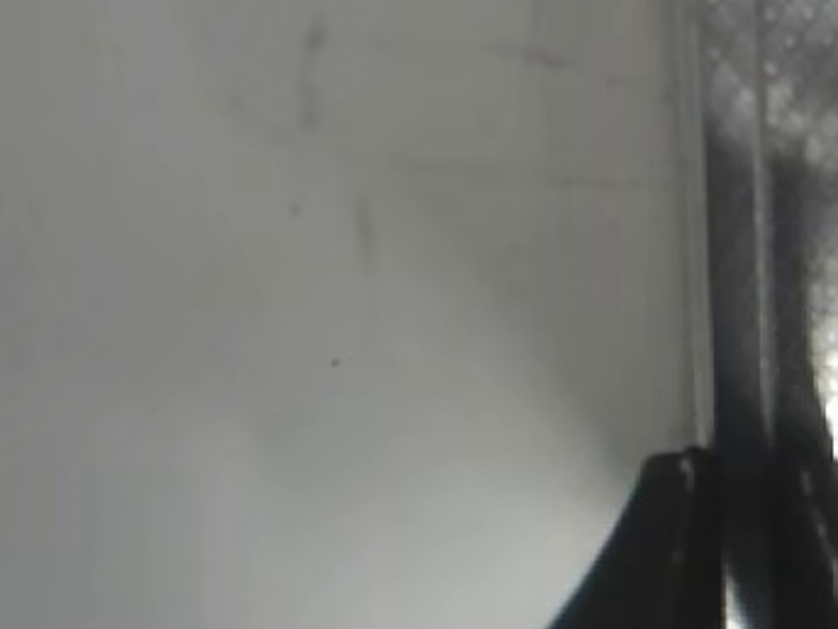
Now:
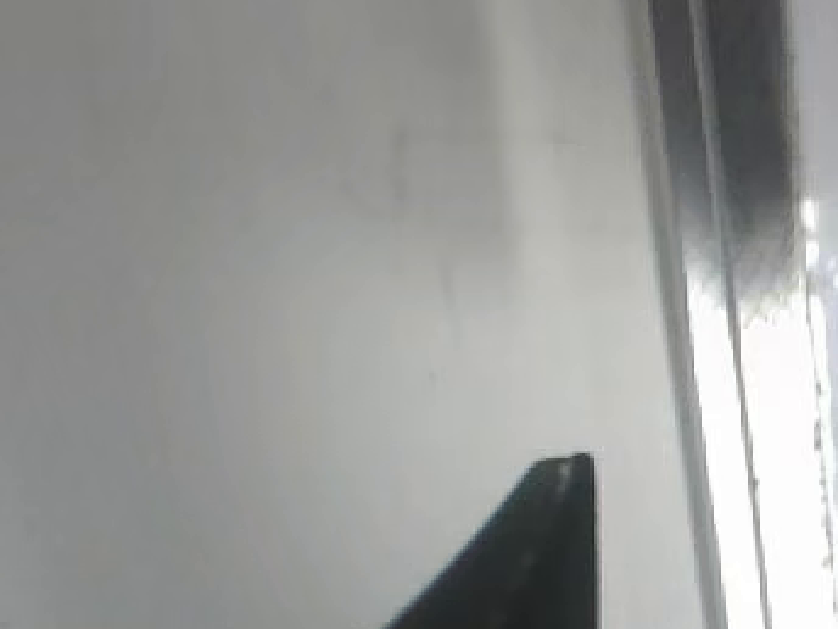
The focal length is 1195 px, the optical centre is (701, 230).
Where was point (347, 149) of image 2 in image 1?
[238, 16]
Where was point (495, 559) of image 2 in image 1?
on the gripper
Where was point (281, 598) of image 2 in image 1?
out of view
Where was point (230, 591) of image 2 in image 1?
out of view
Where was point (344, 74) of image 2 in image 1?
out of view
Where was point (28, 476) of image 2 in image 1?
out of view
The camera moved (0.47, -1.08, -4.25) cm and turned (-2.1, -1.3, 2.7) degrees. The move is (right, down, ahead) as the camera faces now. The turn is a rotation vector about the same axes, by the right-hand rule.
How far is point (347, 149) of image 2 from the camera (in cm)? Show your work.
In image 1: (238, 16)
Lens distortion: small
Without the rotation = (238, 16) rotated by (2.1, 1.3, -2.7) degrees = (255, -6)
Shift in y = -6 - 149 = -155 px
Pixels from centre = -6 - 230 = -236 px
Depth = (focal length * move down - pixels from centre * move ahead) / shift = (1195 * (-1.08) - (-236) * (-4.25)) / (-155) = (-1290.6 - 1003) / (-155) = -2293.6 / (-155) = 14.8 cm
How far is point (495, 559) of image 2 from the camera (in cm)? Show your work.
In image 1: it moves with the camera, so can't triangulate
Estimated depth ≈ 9.5 cm
